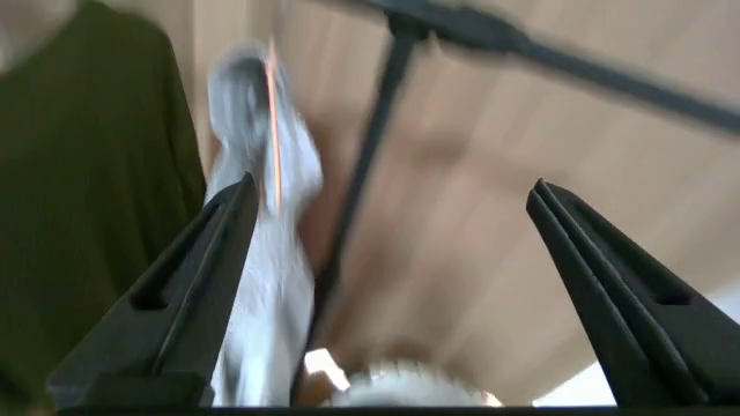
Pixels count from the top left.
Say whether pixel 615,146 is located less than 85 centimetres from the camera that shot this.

Yes

